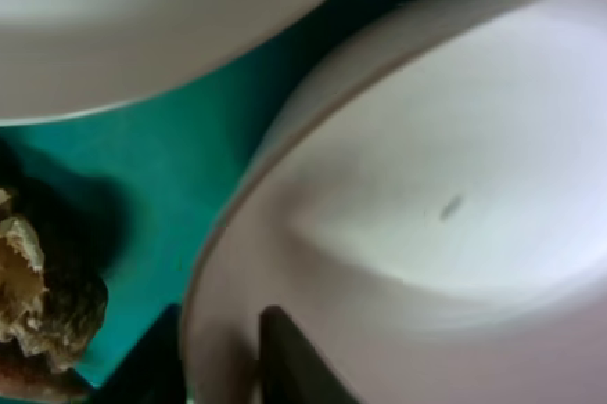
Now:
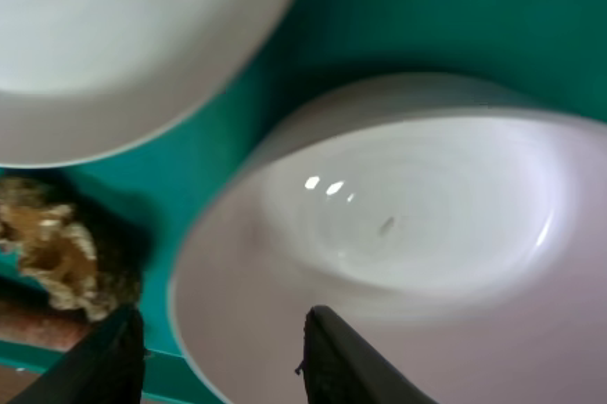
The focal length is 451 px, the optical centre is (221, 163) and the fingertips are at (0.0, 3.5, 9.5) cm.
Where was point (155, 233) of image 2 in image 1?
[127, 234]
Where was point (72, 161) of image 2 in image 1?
[23, 119]
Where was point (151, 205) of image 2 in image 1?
[125, 197]
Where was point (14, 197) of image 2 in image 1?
out of view
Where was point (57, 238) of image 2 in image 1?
out of view
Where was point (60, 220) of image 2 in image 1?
out of view
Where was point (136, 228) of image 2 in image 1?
[100, 228]
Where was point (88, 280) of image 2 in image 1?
[30, 301]
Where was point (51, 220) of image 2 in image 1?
out of view
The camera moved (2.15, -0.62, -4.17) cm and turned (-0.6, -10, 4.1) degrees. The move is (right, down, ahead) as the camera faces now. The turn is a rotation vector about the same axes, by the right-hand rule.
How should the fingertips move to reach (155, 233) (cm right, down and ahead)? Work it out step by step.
Same point in image 1: (127, 234)
Lens distortion: small
Without the rotation = (127, 234) rotated by (0.6, 10, -4.1) degrees = (212, 231)
Disparity in x = 212 - 155 = 57 px
Pixels from centre = 212 - 221 = -9 px
Depth = (focal length * move right - pixels from centre * move ahead) / disparity = (451 * 2.15 - (-9) * (-4.17)) / 57 = (969.65 - 37.53) / 57 = 932.12 / 57 = 16.4 cm
Right of the camera = (x - centre x) * depth / focal length = (155 - 221) * 16.4 / 451 = -2.4 cm
Down from the camera = (y - centre y) * depth / focal length = (233 - 163) * 16.4 / 451 = 2.5 cm
Offset = (right, down, depth) - fingertips = (-2.4, 2.5, 16.4) - (0.0, 3.5, 9.5) = (-2.4, -1.0, 6.9) cm
Between the fingers? no
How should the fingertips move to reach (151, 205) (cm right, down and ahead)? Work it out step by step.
Same point in image 1: (125, 197)
Lens distortion: small
Without the rotation = (125, 197) rotated by (0.6, 10, -4.1) degrees = (208, 195)
Disparity in x = 208 - 151 = 57 px
Pixels from centre = 208 - 221 = -13 px
Depth = (focal length * move right - pixels from centre * move ahead) / disparity = (451 * 2.15 - (-13) * (-4.17)) / 57 = (969.65 - 54.21) / 57 = 915.44 / 57 = 16.1 cm
Right of the camera = (x - centre x) * depth / focal length = (151 - 221) * 16.1 / 451 = -2.5 cm
Down from the camera = (y - centre y) * depth / focal length = (205 - 163) * 16.1 / 451 = 1.5 cm
Offset = (right, down, depth) - fingertips = (-2.5, 1.5, 16.1) - (0.0, 3.5, 9.5) = (-2.5, -2.0, 6.6) cm
Between the fingers? no
